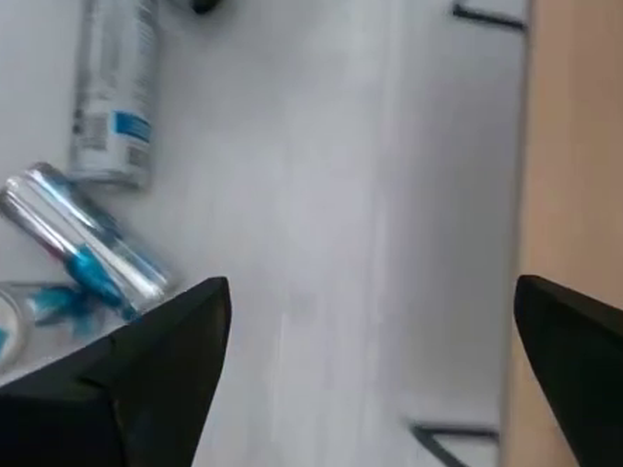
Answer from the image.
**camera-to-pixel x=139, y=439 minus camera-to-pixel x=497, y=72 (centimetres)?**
-37.9 centimeters.

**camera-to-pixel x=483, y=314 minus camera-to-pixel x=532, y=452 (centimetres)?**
15.9 centimeters.

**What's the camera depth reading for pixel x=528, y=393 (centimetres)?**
26.0 centimeters.

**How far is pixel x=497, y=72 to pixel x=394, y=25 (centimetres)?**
11.3 centimeters.

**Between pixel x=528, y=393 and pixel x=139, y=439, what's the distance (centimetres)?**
25.3 centimeters.

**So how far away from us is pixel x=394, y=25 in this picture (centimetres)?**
43.8 centimeters.

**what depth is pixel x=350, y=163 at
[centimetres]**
41.7 centimeters.

